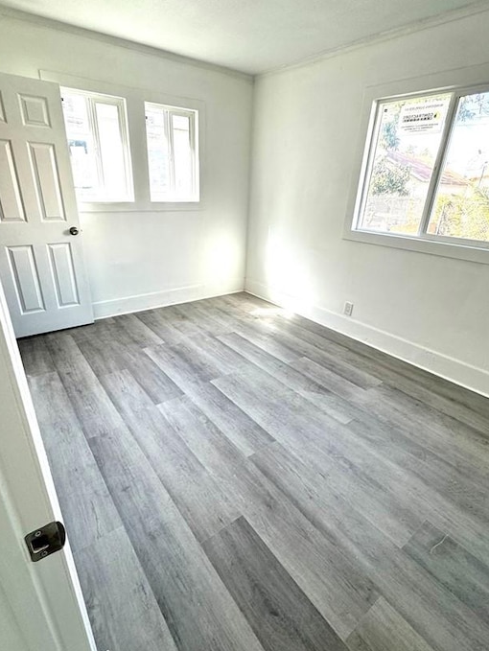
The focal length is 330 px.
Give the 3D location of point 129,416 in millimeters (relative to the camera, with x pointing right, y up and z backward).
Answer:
(-741, -586, -2087)

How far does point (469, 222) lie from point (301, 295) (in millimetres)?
1704

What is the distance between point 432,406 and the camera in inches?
92.3

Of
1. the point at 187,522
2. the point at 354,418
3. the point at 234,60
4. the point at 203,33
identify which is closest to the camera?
the point at 187,522

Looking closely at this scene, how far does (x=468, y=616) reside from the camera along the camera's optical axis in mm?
1221

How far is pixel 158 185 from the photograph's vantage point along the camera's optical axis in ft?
11.5

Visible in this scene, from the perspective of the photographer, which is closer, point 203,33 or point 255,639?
point 255,639

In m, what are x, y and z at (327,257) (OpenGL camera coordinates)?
(0.85, 0.70, -3.39)

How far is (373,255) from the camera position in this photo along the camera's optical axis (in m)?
2.98

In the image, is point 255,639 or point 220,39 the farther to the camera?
point 220,39

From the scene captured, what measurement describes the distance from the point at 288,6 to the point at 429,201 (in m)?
1.68

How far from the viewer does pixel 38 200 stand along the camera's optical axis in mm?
2757

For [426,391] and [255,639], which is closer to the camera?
[255,639]

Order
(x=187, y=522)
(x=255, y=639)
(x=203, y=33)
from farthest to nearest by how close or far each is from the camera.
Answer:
1. (x=203, y=33)
2. (x=187, y=522)
3. (x=255, y=639)

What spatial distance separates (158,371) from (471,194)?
105 inches

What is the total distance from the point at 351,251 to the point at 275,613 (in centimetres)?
278

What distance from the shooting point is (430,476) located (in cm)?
179

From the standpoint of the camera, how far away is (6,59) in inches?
96.4

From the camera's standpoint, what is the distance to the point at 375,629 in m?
1.16

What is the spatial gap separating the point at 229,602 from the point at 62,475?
1027 mm

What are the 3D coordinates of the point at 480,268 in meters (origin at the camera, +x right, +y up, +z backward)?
(1.68, 0.40, -2.38)

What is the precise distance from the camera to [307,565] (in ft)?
4.38

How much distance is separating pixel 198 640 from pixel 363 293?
9.06 feet
